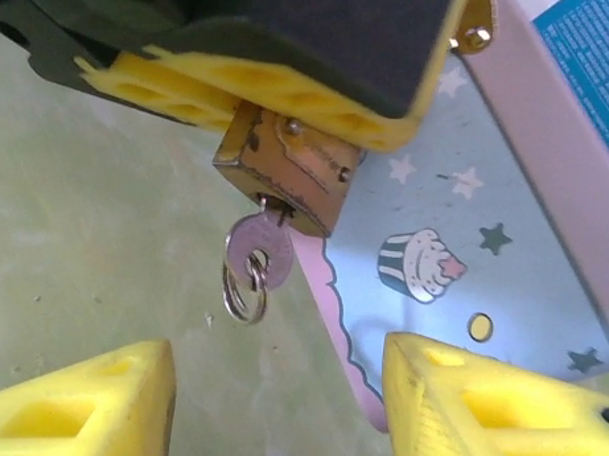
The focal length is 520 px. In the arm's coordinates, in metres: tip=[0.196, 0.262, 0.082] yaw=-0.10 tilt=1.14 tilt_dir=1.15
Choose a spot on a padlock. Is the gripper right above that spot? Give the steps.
Padlock: at (287, 168)
Going straight down, the gripper lands at: (137, 416)
Gap right in the image ≈ -0.009 m (measured parallel to the ground, though from here the point appears right of the landing spot)
Gap up in the image ≈ 0.029 m
Image right, in the arm's axes = (cos(yaw), sin(yaw)) = (cos(-0.10), sin(-0.10)) = (0.995, -0.100)
Image up, in the arm's axes = (-sin(yaw), cos(yaw)) = (0.100, 0.995)
Move = gap right × image right + gap up × image up = -0.009 × (0.995, -0.100) + 0.029 × (0.100, 0.995) = (-0.006, 0.030) m
Target = tip + move = (0.196, 0.262) + (-0.006, 0.030) = (0.190, 0.292) m
Distance to move = √((-0.006)² + 0.030²) = 0.031 m
Lined up (within 0.02 m)? 0.031 ≥ 0.02, so no
